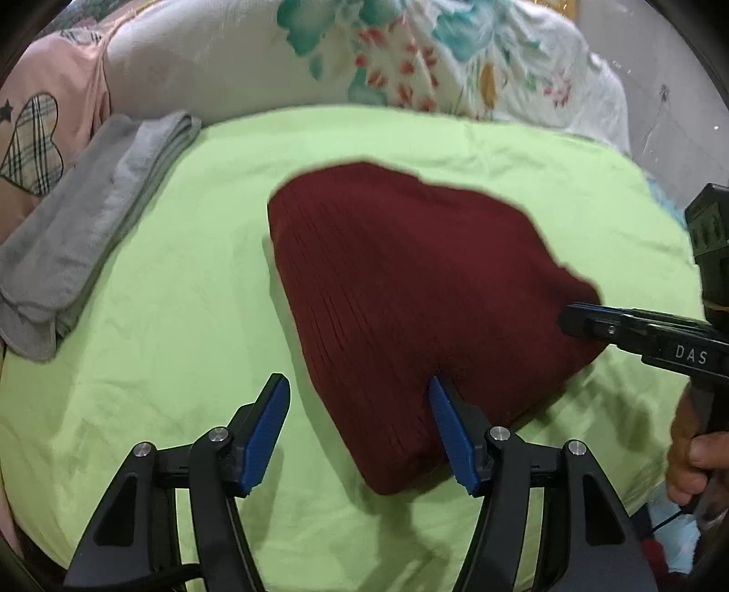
(1) Work out how far pixel (x=295, y=533) is from the camera's viewpoint.
Solution: 0.122 m.
(2) How far are pixel (x=323, y=478) and pixel (x=570, y=153) from each other?
Solution: 0.756 m.
(3) what is distance of pixel (x=469, y=215) to the camera
Solution: 0.227 m.
(4) Can you tell how far pixel (x=241, y=257) is from the camera?
Solution: 0.255 m.
